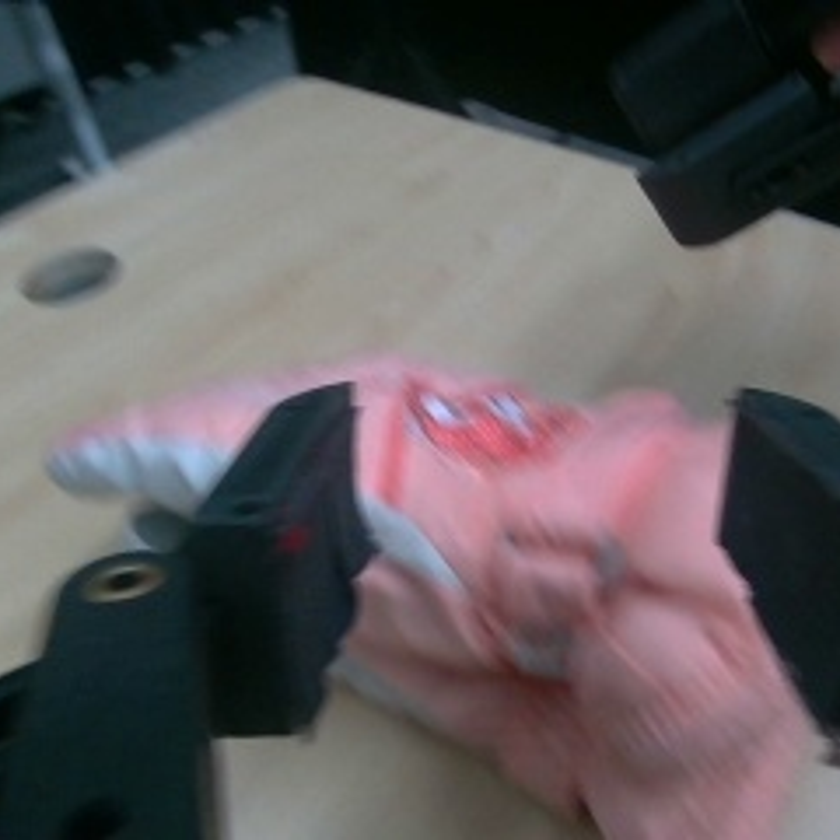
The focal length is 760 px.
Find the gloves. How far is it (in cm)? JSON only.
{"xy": [554, 509], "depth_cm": 16.6}
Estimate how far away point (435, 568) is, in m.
0.17
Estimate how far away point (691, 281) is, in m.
0.36
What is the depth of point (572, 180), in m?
0.44
